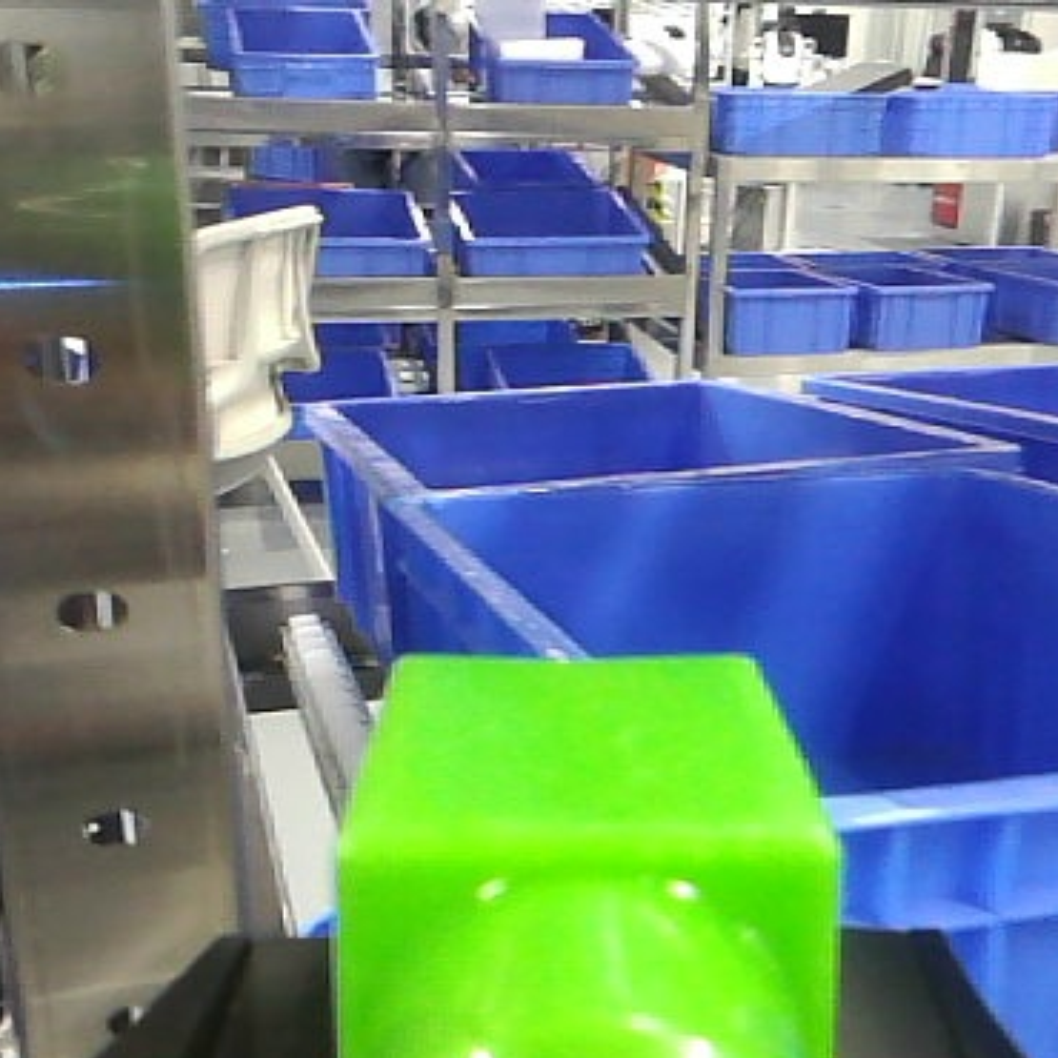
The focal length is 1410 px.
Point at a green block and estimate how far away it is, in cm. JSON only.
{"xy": [590, 856], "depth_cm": 8.9}
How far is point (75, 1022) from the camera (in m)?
0.297
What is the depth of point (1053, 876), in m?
0.315
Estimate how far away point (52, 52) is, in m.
0.235
